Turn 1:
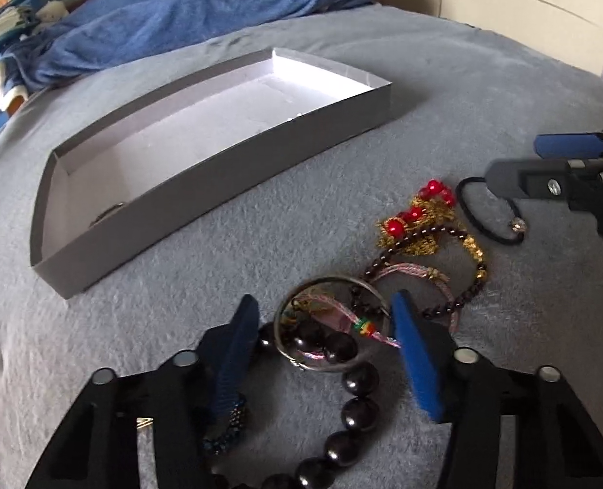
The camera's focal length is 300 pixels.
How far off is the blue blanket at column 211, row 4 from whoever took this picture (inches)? 26.1 inches
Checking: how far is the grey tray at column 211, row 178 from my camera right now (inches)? 6.7 inches
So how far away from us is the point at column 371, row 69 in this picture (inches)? 13.5 inches
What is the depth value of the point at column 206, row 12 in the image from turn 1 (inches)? 26.5 inches
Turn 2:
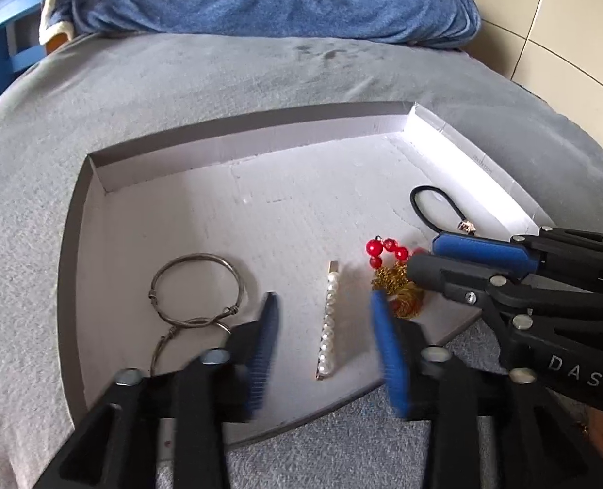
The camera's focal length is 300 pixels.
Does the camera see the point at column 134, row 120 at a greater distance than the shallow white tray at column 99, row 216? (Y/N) Y
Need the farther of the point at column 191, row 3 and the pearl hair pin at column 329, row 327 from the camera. the point at column 191, row 3
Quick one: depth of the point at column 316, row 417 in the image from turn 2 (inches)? 4.5 inches
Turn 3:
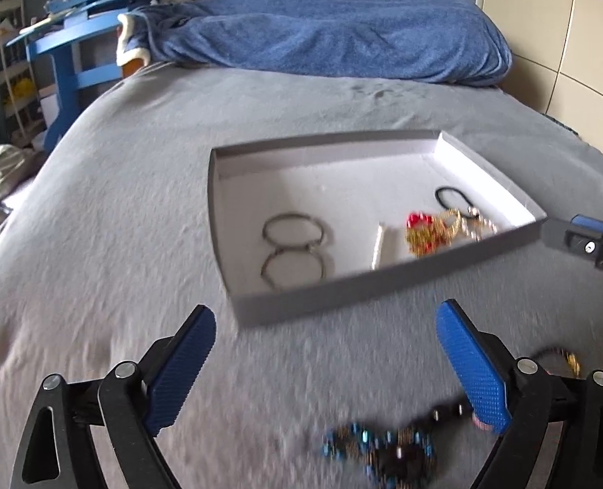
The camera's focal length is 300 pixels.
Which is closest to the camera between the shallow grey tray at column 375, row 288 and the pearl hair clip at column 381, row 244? the shallow grey tray
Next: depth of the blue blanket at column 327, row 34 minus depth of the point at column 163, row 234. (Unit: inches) 20.6 inches
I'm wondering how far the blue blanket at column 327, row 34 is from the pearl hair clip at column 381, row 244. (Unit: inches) 33.3 inches
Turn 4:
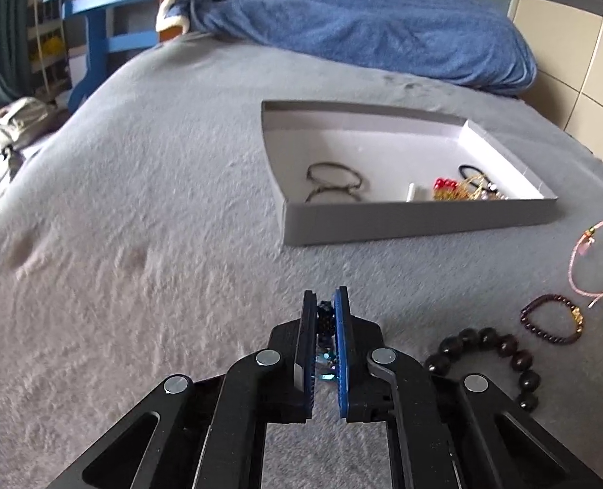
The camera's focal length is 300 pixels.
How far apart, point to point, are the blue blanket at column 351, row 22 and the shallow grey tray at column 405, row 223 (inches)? 35.3 inches
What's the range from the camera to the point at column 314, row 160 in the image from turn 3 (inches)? 12.8 inches
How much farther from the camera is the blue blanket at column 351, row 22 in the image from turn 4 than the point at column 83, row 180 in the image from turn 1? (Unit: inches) 20.7 inches
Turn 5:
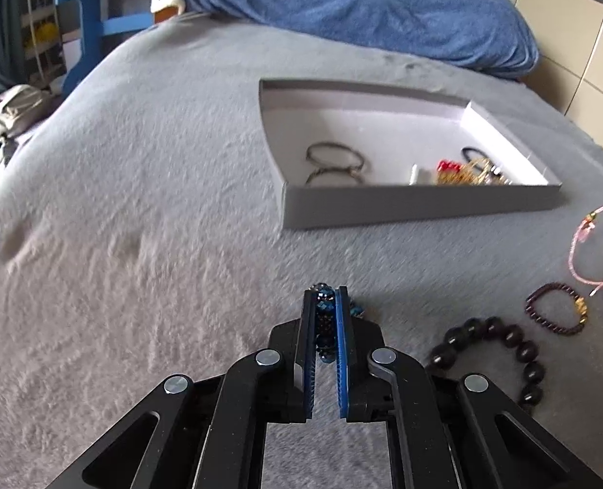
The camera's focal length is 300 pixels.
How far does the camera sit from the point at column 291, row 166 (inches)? 9.2 inches
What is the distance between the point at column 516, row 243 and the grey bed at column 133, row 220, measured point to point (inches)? 11.7 inches
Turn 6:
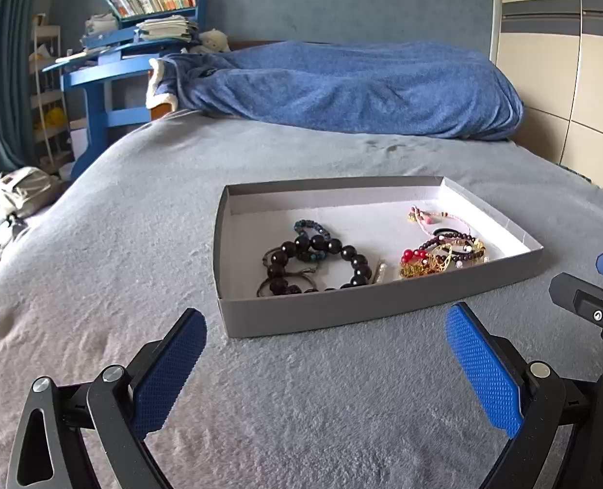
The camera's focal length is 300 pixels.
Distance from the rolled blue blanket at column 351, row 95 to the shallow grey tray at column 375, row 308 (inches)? 35.0 inches
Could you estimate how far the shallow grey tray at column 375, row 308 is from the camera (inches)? 7.8 inches
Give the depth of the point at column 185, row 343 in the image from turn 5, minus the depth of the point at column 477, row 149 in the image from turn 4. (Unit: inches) -8.5 inches
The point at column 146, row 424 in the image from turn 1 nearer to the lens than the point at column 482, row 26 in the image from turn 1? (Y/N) Y
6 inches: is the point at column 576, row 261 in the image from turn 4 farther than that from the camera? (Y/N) Y
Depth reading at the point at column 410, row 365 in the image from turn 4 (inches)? 2.9 inches
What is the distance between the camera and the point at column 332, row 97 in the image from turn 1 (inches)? 10.8 inches
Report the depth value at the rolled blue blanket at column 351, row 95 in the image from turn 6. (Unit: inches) 35.3 inches
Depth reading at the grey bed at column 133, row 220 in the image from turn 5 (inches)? 7.1 inches
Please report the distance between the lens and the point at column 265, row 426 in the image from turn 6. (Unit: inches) 5.5 inches
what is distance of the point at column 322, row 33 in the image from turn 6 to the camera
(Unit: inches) 56.6 inches
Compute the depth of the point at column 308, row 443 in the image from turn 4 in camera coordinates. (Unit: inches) 4.4 inches
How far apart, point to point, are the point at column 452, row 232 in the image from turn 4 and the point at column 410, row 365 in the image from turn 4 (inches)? 7.3 inches
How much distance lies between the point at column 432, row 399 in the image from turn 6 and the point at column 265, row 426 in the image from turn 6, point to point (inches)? 3.8 inches
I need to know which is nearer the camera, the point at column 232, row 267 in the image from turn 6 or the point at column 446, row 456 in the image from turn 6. the point at column 446, row 456 in the image from turn 6
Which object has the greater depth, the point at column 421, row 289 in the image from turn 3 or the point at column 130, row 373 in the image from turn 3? the point at column 421, row 289 in the image from turn 3
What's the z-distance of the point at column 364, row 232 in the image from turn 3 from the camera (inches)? 9.9 inches
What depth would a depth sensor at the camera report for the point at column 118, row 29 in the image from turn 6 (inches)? 44.2 inches
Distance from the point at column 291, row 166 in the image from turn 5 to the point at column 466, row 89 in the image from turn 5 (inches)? 22.0 inches
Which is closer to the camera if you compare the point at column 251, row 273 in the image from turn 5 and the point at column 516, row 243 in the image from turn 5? the point at column 251, row 273 in the image from turn 5
